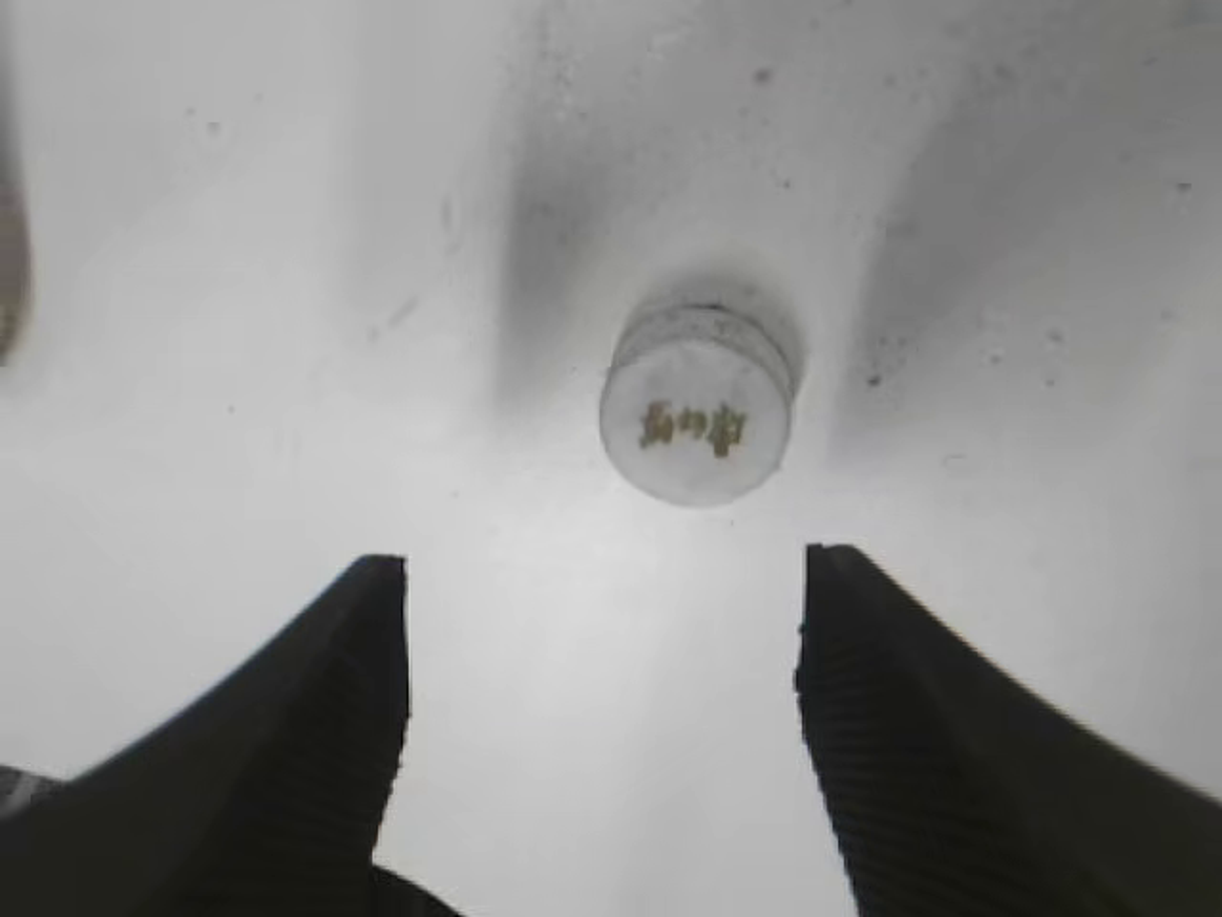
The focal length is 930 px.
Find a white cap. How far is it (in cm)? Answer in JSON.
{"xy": [697, 400], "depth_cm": 13.3}
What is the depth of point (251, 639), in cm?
18.5
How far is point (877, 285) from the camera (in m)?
0.13
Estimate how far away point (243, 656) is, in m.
0.19
